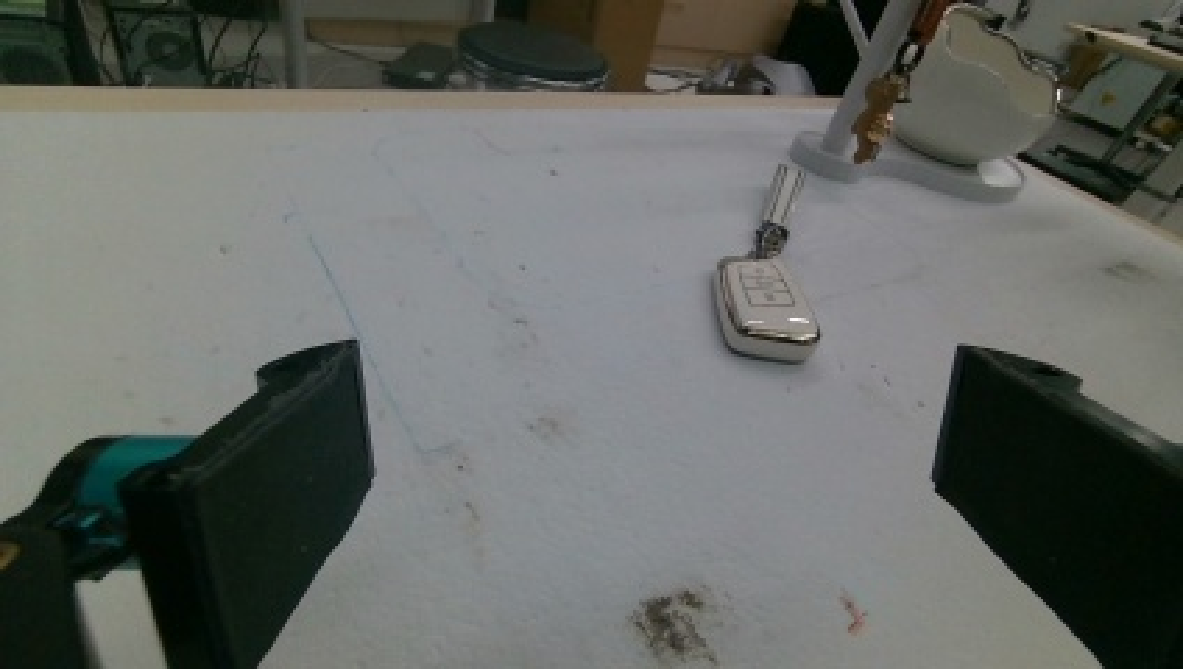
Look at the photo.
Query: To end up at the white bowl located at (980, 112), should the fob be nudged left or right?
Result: right
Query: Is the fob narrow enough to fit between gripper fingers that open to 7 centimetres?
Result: Yes.
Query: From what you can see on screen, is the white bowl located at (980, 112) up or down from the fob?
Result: up
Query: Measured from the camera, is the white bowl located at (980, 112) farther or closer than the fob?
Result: farther
